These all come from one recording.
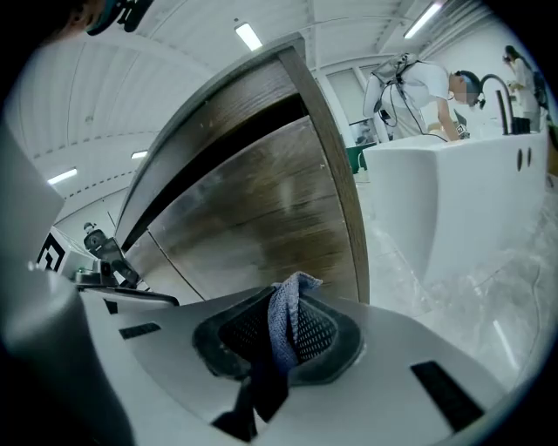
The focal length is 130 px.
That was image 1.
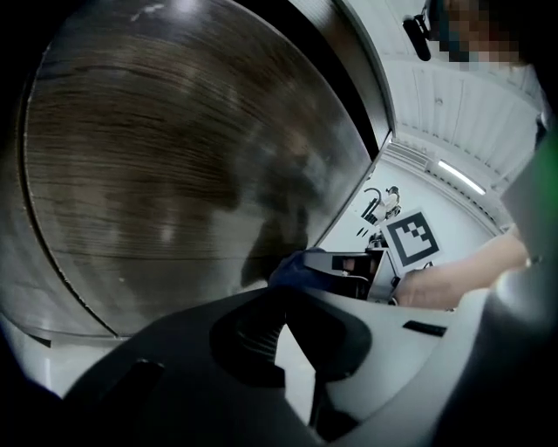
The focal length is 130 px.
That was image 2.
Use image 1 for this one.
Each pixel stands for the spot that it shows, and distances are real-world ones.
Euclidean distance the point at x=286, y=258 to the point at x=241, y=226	2.9 inches
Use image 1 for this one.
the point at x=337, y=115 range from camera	102.4 inches
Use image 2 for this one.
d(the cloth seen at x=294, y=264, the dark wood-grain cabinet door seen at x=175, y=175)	7.8 inches
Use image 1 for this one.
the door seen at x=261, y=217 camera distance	6.1 inches
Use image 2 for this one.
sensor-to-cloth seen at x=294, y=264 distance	8.4 inches
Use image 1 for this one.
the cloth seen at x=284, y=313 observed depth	3.4 inches
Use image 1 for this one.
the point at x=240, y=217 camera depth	6.3 inches
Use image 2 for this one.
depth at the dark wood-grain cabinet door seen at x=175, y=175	2.7 inches
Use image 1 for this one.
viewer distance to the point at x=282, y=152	4.7 inches
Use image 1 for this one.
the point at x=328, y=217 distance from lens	5.5 inches
